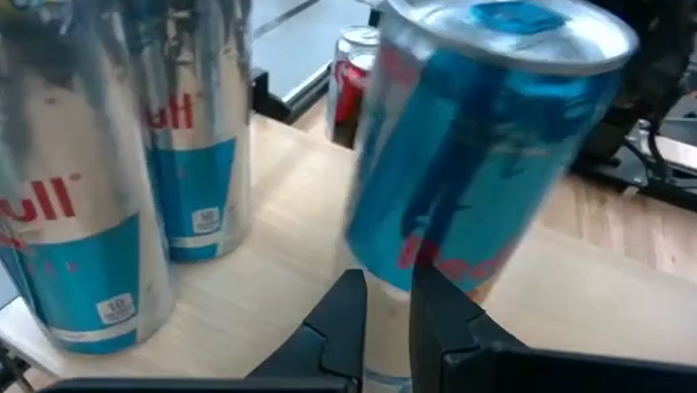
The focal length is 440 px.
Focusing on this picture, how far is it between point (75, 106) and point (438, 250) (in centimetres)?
9.5

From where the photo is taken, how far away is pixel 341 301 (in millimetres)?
83

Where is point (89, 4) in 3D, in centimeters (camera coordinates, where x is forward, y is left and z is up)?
(9.3, 5.7, 4.2)

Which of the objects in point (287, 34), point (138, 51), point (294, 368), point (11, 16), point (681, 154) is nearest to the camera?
point (294, 368)

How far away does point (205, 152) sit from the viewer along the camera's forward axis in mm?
159

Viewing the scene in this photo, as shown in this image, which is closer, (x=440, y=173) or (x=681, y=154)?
(x=440, y=173)

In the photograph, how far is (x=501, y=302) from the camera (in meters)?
0.210

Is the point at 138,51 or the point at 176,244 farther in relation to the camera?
the point at 176,244

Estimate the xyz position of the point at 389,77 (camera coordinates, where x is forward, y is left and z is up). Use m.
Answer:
(0.098, -0.009, 0.026)

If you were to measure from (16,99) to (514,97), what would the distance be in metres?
0.103

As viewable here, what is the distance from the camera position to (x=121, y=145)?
116 mm

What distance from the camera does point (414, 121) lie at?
9.6 cm

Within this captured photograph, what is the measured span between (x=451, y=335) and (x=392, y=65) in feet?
0.188

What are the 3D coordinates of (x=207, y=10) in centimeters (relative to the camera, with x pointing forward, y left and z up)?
(13.1, 4.3, 5.6)

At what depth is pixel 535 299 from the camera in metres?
0.214

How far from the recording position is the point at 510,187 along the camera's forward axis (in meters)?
0.101

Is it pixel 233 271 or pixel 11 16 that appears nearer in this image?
pixel 11 16

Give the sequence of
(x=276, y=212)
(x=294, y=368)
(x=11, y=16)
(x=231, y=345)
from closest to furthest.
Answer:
(x=294, y=368), (x=11, y=16), (x=231, y=345), (x=276, y=212)

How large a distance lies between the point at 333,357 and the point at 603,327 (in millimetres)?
195

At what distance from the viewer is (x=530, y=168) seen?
3.84 inches

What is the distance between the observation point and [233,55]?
5.88 inches

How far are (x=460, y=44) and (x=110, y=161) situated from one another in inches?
3.64

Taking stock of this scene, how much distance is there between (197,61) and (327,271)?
0.368 feet
